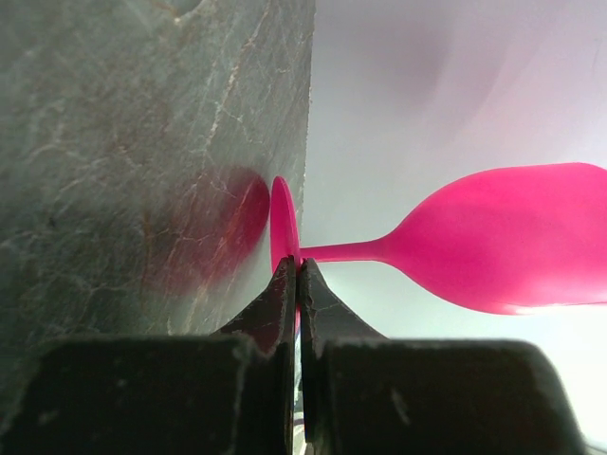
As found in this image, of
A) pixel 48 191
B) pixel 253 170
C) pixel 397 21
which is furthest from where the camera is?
pixel 397 21

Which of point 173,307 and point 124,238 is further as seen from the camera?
point 173,307

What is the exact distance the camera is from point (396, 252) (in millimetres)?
181

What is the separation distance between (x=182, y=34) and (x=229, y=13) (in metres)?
0.025

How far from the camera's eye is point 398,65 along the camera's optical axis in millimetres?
273

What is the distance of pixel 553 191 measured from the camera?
0.556 ft

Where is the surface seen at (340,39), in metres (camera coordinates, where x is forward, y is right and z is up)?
(0.275, 0.027, 0.141)

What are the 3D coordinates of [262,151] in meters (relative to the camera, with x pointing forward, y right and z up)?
(0.162, -0.018, 0.034)

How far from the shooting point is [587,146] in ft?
0.849

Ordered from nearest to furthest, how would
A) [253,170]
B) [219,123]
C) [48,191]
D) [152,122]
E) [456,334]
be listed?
[48,191], [152,122], [219,123], [253,170], [456,334]

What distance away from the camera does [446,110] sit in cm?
27.7

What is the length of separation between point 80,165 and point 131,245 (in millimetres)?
27

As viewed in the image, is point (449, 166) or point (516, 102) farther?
point (449, 166)

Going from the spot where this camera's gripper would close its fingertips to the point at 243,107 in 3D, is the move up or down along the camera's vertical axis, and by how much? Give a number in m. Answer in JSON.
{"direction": "up", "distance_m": 0.059}

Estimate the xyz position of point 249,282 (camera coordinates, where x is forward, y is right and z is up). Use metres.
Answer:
(0.204, -0.029, -0.029)

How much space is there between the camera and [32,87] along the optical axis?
0.054 metres

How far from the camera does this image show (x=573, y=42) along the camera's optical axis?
0.235 metres

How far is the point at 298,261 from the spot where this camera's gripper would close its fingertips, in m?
0.010

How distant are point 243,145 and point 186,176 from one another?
4.0 cm

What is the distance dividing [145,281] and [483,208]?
0.148 metres

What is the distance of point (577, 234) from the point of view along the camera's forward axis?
0.161 m

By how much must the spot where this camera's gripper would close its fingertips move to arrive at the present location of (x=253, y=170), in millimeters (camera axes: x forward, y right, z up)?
(9, -19, 42)

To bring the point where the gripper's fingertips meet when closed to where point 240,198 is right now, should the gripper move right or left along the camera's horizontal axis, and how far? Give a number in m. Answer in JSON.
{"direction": "left", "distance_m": 0.024}

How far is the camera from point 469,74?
0.859 feet

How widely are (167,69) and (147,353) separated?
70 millimetres

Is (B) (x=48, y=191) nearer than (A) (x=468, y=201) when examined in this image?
Yes
